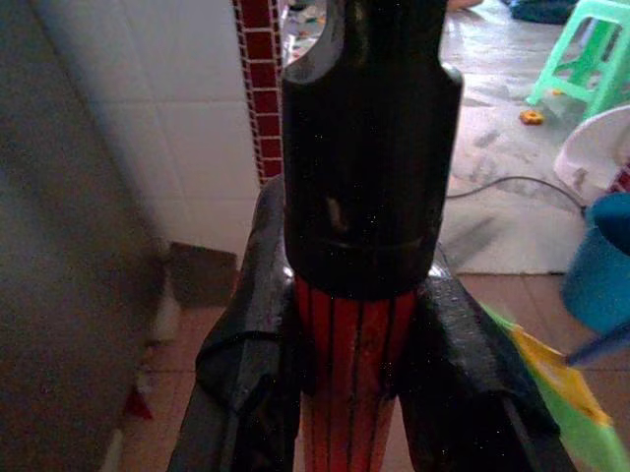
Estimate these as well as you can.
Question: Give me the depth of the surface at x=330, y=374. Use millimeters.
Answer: 70 mm.

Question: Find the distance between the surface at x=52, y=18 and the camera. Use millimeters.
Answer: 651 mm.

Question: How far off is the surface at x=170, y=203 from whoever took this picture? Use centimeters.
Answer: 90.8 cm.

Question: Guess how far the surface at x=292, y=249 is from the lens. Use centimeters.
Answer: 6.1 cm.

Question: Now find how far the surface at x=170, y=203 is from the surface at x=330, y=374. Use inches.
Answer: 35.7 in.

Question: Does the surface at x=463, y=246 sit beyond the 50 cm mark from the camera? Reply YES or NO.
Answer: YES.

